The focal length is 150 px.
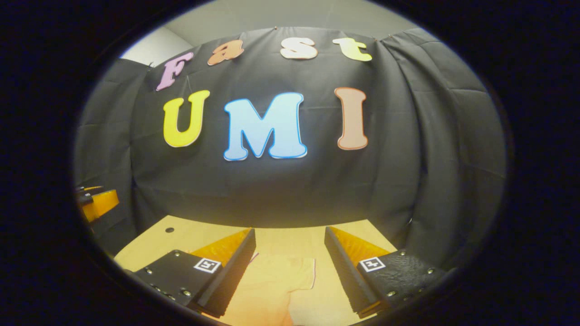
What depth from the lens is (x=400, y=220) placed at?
1.894ft

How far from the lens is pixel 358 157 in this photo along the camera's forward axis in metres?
0.597

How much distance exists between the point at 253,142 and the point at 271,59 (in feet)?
1.869

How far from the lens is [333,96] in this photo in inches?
23.16

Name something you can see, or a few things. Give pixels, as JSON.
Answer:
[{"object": "shirt", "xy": [276, 285]}]

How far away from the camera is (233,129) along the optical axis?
1.955 ft

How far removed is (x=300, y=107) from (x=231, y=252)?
637mm

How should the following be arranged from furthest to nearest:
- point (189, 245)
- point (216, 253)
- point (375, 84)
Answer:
point (375, 84) → point (189, 245) → point (216, 253)

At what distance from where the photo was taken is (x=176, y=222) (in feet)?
1.898

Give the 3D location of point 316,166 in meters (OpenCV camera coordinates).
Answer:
(0.105, -0.001, 0.603)

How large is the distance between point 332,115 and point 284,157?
300 mm

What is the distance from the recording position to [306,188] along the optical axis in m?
0.613

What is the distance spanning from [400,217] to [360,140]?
533mm

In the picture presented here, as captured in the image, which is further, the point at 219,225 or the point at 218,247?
the point at 219,225

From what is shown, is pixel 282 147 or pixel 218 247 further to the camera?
pixel 282 147

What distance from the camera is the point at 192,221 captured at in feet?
2.032

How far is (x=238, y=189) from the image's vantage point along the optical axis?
609 mm

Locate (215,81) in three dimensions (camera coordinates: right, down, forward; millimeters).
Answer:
(-434, -557, 614)
